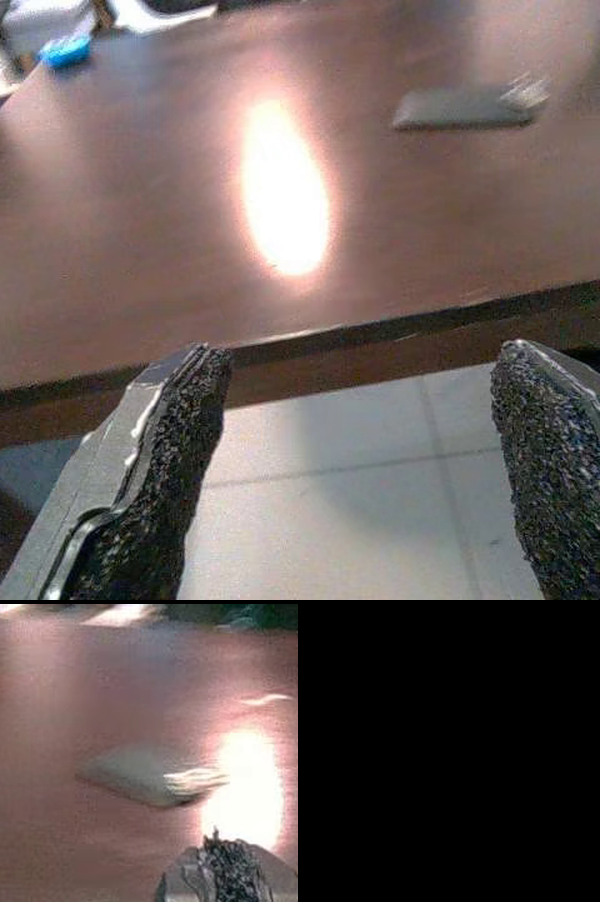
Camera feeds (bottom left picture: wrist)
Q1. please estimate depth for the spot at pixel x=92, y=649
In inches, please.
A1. 32.7 in.

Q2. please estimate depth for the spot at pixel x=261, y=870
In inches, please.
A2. 3.6 in.

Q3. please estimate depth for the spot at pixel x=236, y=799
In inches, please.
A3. 17.5 in.

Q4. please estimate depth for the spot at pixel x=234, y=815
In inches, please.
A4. 16.8 in.

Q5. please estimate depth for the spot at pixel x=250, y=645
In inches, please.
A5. 33.5 in.

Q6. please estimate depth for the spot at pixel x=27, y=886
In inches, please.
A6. 14.0 in.

